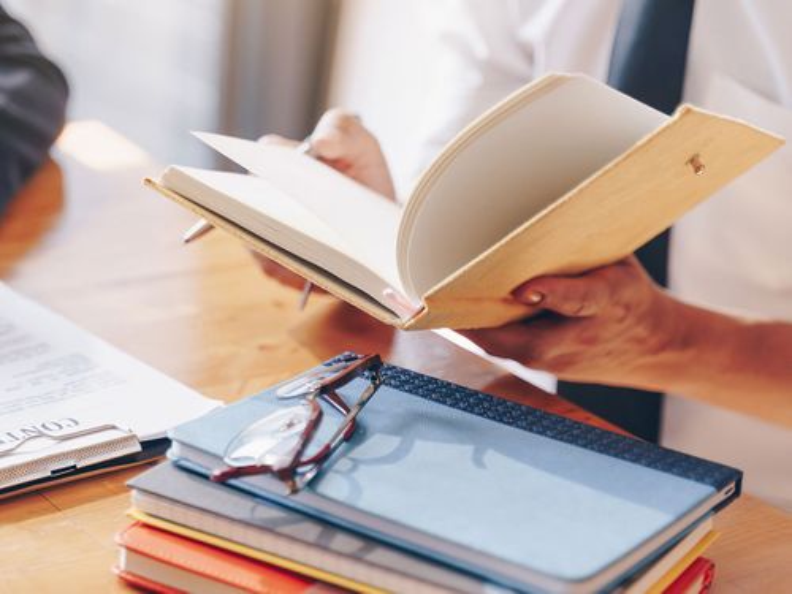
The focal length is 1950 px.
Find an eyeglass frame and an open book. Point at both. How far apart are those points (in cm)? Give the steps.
Eyeglass frame: pixel (314, 422), depth ≈ 84.7 cm
Open book: pixel (479, 203), depth ≈ 95.9 cm
Difference in the image plane ≈ 12.6 cm
Depth difference = 95.9 − 84.7 = 11.2 cm
Total distance = √(difference in the image plane² + depth difference²) = √(12.6² + 11.2²) = 16.9 cm
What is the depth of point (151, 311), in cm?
115.4
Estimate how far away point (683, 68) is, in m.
1.305
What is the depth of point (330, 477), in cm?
81.8
